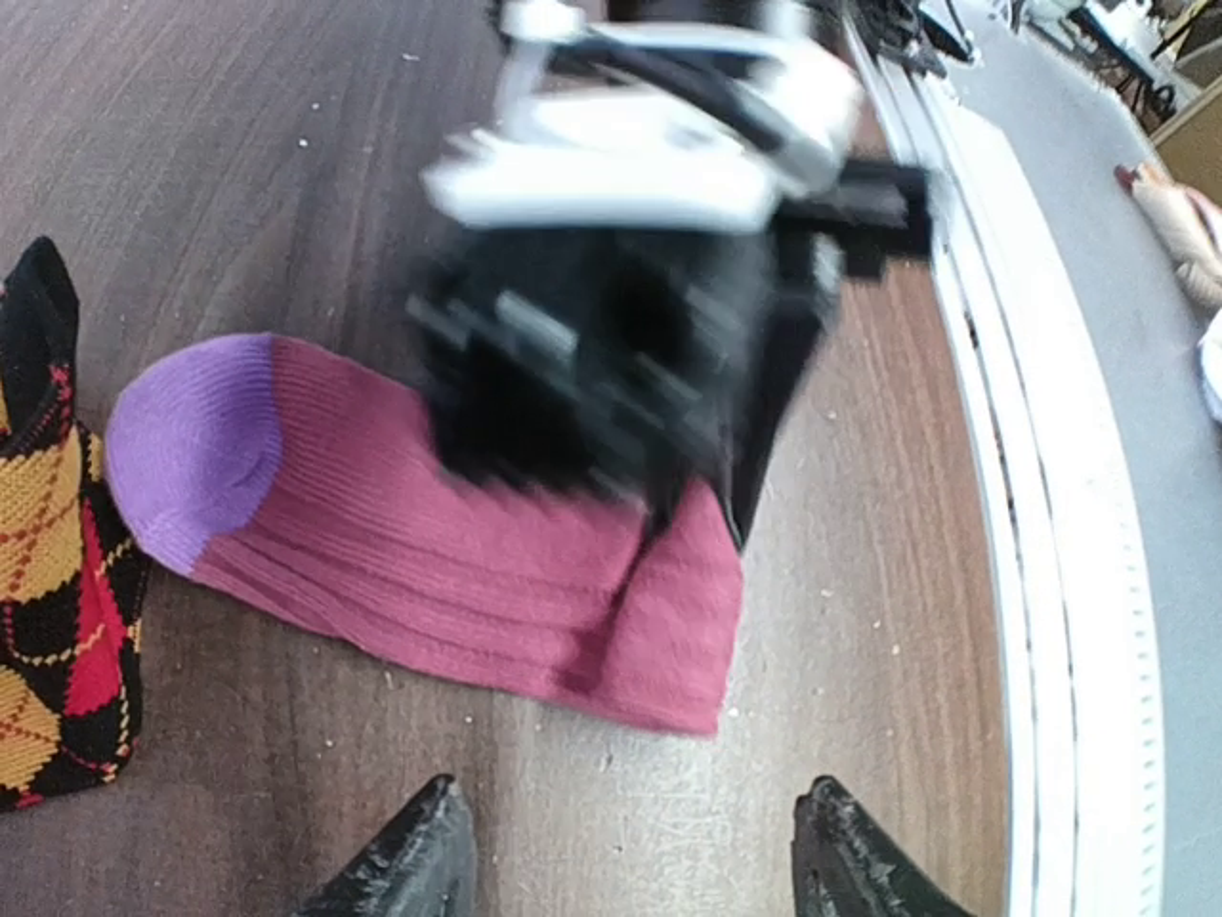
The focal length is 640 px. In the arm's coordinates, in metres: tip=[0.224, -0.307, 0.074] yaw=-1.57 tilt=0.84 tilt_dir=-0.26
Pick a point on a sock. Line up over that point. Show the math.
Sock: pixel (273, 469)
Spot straight below the gripper: (559, 774)
Gap right in the image ≈ -0.080 m
Gap up in the image ≈ 0.070 m
Image right, in the arm's axes = (cos(yaw), sin(yaw)) = (cos(-1.57), sin(-1.57)) = (0.001, -1.000)
Image up, in the arm's axes = (-sin(yaw), cos(yaw)) = (1.000, 0.001)
Move = gap right × image right + gap up × image up = -0.080 × (0.001, -1.000) + 0.070 × (1.000, 0.001) = (0.070, 0.080) m
New position = tip + move = (0.224, -0.307) + (0.070, 0.080) = (0.294, -0.227) m
Length of the move = √(0.070² + 0.080²) = 0.106 m
Lined up before moving (within 0.02 m)? 0.106 ≥ 0.02, so no
